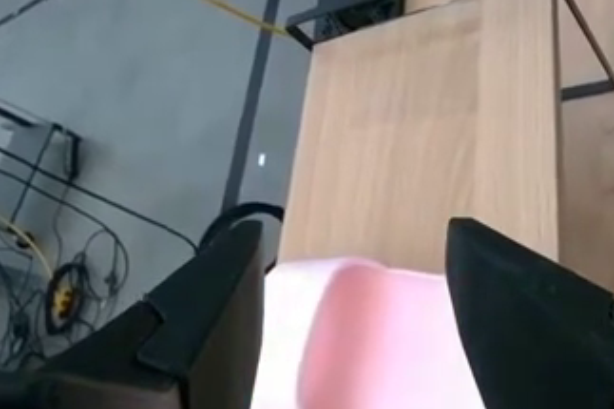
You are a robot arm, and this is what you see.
[INFO] fingertip-to-pink slide at pixel (362, 379) lateral offset: Right by 0.025m
[INFO] the pink slide at pixel (362, 379) offset from the gripper tips along pointing direction: 0.159m
[INFO] Wrist image vertical direction from the gripper axis for the pink slide at pixel (362, 379): Down
